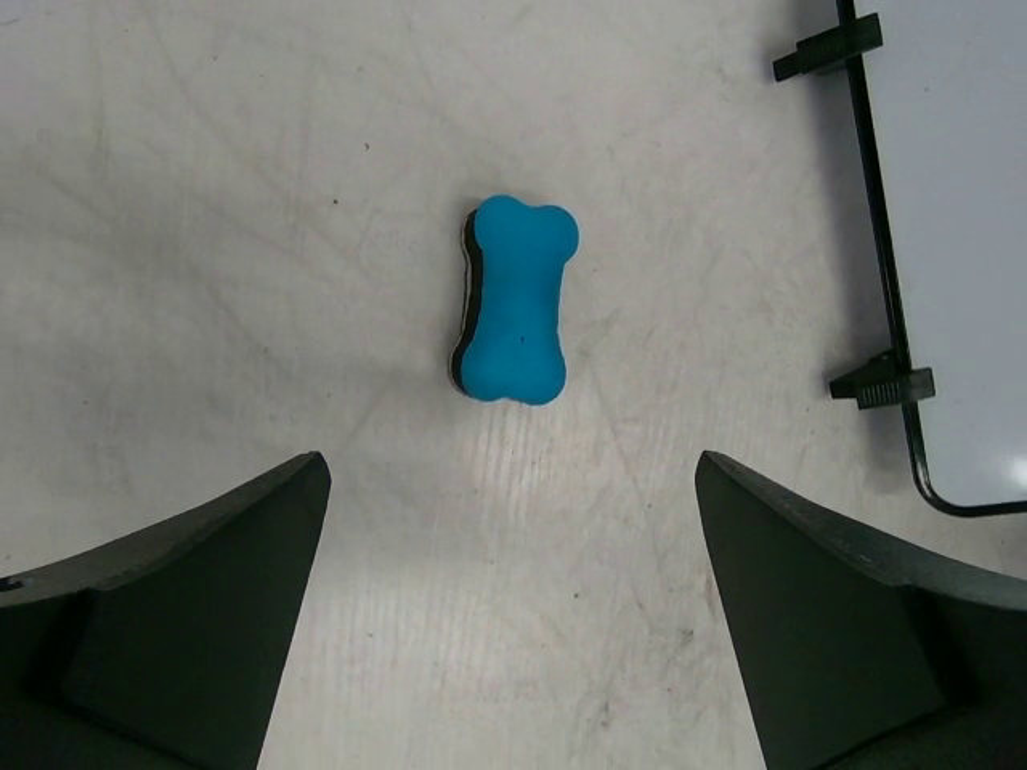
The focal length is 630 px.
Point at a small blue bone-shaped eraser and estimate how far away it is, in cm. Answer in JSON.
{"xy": [514, 297], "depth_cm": 21.7}
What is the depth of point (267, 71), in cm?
20.2
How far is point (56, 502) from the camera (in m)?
0.19
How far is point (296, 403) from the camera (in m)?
0.21
